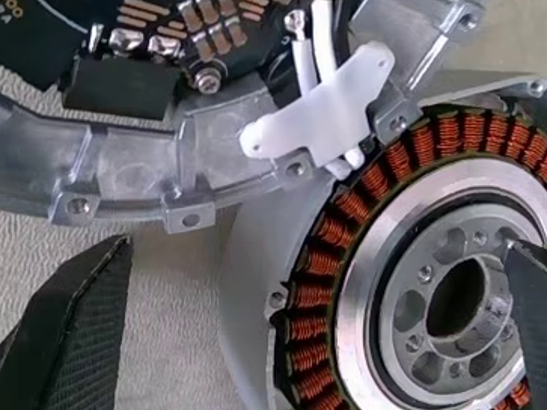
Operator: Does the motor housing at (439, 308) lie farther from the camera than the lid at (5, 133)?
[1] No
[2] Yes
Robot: [2]
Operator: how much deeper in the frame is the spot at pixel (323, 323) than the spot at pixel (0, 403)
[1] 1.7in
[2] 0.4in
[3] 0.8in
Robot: [1]
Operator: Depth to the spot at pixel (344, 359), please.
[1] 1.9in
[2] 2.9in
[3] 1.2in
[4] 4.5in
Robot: [4]
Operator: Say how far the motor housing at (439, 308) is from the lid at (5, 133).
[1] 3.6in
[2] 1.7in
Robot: [1]
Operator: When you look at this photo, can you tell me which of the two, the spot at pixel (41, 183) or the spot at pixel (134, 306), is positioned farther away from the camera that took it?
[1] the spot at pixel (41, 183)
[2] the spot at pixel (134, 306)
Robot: [2]
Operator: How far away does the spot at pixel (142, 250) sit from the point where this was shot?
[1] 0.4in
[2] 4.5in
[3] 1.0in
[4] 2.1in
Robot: [2]
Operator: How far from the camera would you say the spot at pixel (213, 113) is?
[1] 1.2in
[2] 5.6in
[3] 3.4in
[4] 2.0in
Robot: [3]
